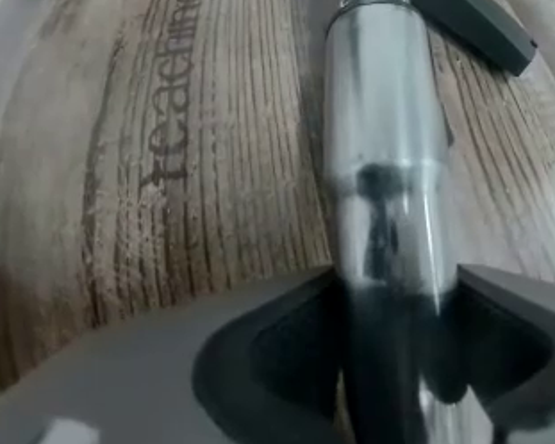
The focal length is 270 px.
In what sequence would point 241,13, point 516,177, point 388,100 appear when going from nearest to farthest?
point 388,100
point 516,177
point 241,13

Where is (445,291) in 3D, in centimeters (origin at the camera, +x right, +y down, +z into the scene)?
(5.4, 2.8, 8.3)

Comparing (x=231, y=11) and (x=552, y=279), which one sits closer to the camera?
(x=552, y=279)

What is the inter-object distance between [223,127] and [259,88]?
0.027 m

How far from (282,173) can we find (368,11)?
79mm

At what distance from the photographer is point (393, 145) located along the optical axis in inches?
3.23

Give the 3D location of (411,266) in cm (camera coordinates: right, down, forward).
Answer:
(4.2, 1.7, 8.4)

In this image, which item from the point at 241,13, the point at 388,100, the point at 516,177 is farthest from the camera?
the point at 241,13

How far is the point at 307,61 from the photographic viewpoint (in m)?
0.129

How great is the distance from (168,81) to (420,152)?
13.1 cm

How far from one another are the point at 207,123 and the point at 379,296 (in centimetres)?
10.6

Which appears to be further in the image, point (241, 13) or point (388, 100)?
point (241, 13)

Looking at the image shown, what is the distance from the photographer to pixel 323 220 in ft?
0.384

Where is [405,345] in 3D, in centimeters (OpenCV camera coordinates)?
(4.0, 4.6, 8.9)

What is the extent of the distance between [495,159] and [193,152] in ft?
0.501

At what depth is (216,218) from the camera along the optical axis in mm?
123

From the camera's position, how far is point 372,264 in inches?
3.53

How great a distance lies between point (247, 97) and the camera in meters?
0.130

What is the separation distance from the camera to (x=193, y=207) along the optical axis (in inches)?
4.91

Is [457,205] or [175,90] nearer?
[457,205]

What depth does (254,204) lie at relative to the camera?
0.122 m

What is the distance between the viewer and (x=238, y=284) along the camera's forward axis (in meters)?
0.118

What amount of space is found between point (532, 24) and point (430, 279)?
0.805 feet
